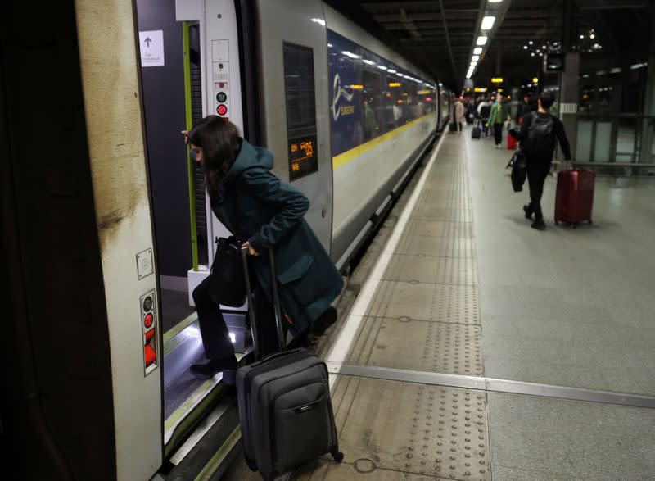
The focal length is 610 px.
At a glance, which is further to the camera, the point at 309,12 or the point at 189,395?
the point at 309,12

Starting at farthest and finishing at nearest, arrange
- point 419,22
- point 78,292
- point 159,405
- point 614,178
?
point 419,22
point 614,178
point 159,405
point 78,292

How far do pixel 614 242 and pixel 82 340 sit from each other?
640 cm

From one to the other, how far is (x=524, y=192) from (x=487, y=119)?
48.4 feet

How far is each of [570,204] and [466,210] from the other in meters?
1.81

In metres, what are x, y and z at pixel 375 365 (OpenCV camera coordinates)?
(0.31, 0.80, 3.87)

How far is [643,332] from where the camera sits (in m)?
4.33

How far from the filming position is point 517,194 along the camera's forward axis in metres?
10.3

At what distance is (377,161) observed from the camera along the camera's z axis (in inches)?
298

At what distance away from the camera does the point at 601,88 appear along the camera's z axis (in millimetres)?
13219

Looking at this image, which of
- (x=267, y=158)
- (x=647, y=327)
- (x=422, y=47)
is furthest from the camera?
(x=422, y=47)

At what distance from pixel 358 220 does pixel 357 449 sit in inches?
131

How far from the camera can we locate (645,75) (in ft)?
40.7

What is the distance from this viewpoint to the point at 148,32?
4117 mm

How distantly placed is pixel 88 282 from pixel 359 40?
16.0ft

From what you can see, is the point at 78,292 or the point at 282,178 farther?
the point at 282,178

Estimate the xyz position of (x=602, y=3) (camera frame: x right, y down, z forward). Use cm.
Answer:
(517, -445, 1141)

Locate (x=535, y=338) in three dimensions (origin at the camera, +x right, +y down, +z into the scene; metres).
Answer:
(1.46, 0.69, 4.27)

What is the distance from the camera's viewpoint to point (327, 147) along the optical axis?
4430mm

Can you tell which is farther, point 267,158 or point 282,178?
point 282,178

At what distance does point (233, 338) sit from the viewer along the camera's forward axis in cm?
375

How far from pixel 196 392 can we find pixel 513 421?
1.66 meters

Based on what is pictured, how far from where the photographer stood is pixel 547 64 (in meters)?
11.3
